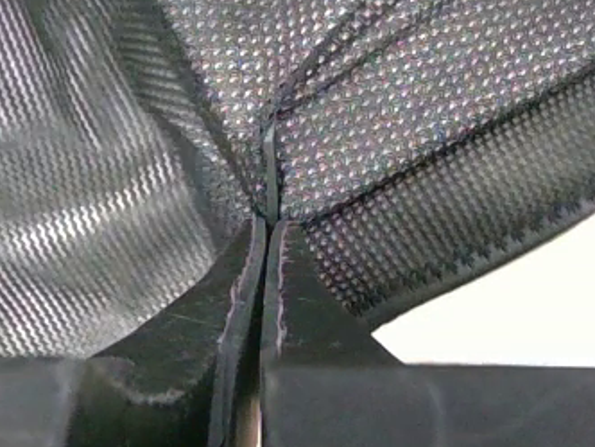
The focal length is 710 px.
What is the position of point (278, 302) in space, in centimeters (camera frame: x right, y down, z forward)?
(-0.3, 1.1, 9.9)

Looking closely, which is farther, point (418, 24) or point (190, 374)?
point (418, 24)

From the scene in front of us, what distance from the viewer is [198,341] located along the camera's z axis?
0.086 metres

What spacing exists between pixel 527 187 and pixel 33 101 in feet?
0.424

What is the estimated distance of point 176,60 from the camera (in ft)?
0.579

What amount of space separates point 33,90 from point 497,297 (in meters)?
0.142

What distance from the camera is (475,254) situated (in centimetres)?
17.2

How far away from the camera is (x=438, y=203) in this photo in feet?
0.557

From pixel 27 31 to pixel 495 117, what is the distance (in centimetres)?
12.3

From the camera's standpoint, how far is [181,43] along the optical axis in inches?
6.90

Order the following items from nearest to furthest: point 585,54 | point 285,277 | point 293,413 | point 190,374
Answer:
point 293,413, point 190,374, point 285,277, point 585,54

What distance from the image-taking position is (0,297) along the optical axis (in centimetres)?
19.3

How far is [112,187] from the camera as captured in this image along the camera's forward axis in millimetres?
187

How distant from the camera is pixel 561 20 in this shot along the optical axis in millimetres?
160

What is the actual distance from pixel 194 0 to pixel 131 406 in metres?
0.146

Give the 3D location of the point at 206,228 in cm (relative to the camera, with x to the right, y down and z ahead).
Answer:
(-2.3, 0.1, 18.3)

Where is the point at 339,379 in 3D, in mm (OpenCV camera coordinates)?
(2, 7, 34)

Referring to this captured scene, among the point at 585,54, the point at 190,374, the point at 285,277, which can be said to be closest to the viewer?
the point at 190,374

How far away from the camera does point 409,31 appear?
0.165 metres

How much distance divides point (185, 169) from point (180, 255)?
23 millimetres

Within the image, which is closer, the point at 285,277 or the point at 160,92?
the point at 285,277

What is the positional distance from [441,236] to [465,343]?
51mm

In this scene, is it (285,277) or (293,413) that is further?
(285,277)
